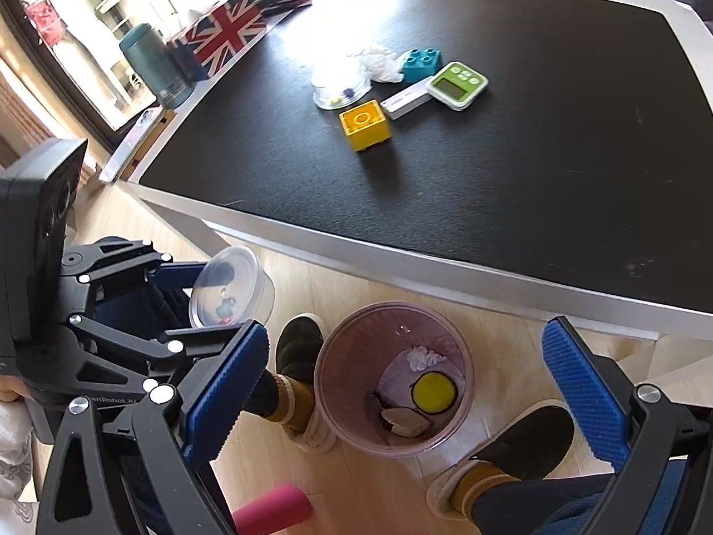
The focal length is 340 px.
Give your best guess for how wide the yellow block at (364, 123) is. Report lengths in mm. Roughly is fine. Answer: 34 millimetres
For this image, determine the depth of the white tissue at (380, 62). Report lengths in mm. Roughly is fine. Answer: 299 millimetres
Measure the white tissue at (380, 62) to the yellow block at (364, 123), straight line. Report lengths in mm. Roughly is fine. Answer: 87 millimetres
